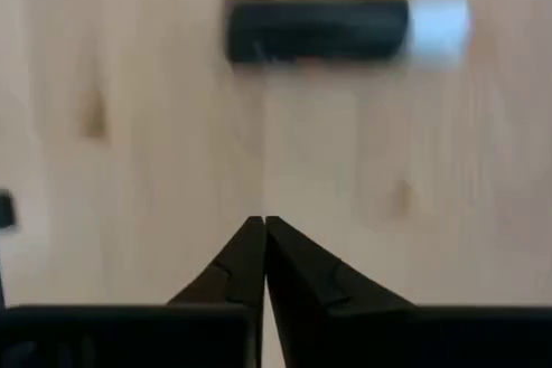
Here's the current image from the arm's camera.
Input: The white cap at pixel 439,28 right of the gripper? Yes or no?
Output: yes
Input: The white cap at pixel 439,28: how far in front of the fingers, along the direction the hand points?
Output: around 83 mm
